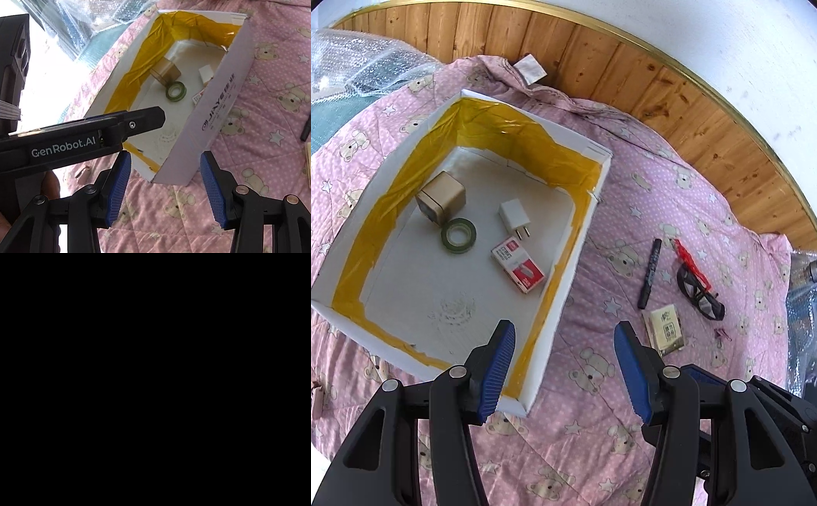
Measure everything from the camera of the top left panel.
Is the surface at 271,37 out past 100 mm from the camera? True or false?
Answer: true
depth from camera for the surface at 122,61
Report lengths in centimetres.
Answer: 37 cm
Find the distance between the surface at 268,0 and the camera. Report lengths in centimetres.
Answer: 32 cm
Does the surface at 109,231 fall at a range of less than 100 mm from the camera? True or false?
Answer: false
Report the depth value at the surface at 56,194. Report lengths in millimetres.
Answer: 122 mm
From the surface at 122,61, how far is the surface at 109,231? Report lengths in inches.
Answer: 16 in
